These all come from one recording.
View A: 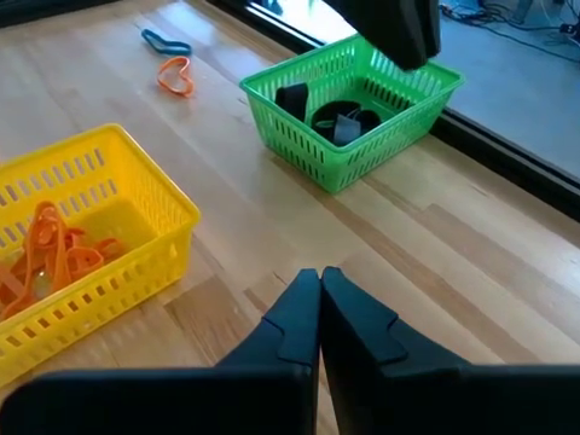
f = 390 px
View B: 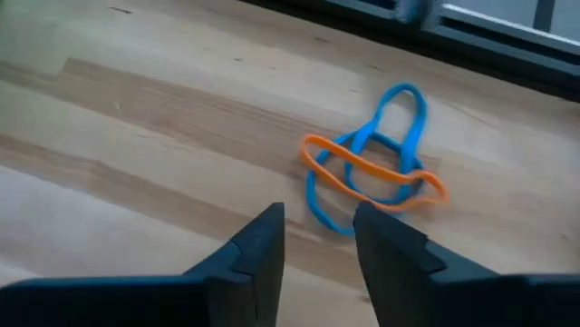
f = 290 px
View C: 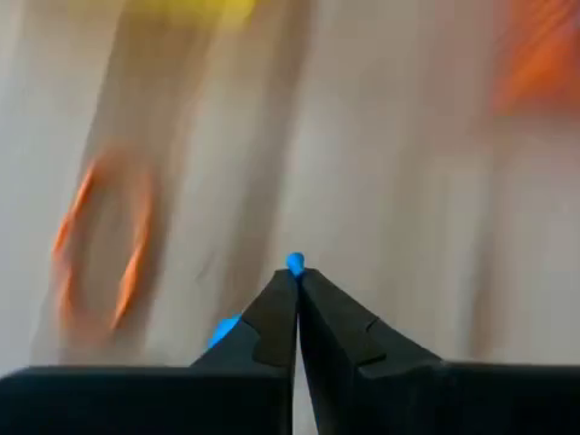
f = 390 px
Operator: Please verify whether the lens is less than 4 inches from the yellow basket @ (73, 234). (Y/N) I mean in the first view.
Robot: N
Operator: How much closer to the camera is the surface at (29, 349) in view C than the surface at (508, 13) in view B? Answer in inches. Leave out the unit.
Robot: 1.3
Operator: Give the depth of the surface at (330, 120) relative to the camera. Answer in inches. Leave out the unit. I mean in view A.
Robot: 13.2
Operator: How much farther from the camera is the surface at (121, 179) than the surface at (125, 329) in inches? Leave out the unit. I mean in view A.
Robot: 2.0
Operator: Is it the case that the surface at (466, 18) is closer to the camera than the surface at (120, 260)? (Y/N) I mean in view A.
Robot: N
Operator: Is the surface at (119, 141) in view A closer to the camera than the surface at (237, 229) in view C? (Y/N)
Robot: N
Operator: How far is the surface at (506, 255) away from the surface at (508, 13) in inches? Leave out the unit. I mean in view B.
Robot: 5.8
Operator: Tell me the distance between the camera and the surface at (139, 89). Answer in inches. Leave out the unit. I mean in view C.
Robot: 6.6
